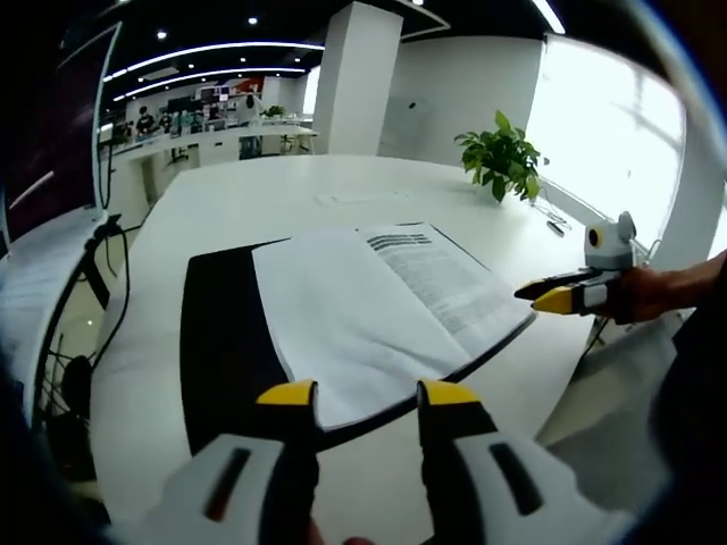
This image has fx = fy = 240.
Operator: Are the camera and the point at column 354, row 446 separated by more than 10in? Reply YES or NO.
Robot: NO
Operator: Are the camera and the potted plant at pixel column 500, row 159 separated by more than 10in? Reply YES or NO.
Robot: YES
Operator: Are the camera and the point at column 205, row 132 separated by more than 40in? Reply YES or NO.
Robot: YES
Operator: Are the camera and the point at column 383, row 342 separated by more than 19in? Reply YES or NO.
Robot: NO
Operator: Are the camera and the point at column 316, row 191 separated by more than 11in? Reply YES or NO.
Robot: YES
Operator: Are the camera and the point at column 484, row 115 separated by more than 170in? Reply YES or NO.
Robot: NO
